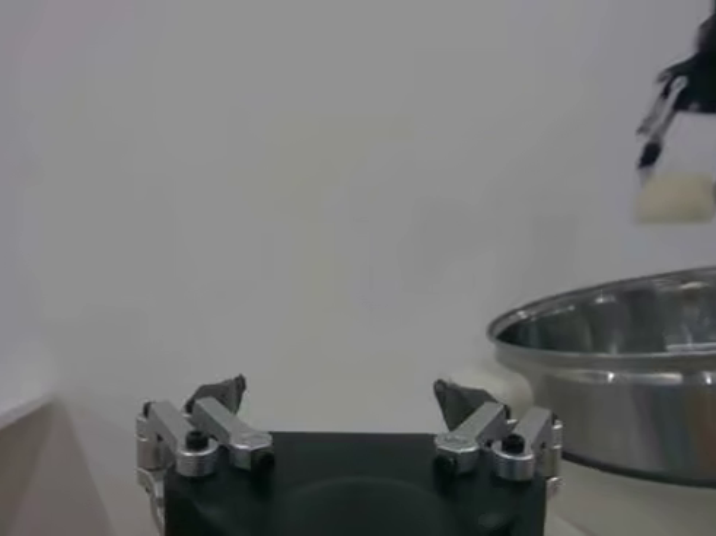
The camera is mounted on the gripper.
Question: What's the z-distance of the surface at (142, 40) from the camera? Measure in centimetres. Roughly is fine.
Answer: 71 cm

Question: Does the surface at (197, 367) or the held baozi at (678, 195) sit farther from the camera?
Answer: the surface at (197, 367)

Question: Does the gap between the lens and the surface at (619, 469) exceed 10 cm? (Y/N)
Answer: Y

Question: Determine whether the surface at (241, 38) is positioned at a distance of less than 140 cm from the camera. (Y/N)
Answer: Y

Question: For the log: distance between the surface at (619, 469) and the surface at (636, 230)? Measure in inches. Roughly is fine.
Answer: 21 in

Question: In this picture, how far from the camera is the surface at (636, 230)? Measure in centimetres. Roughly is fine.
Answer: 73 cm

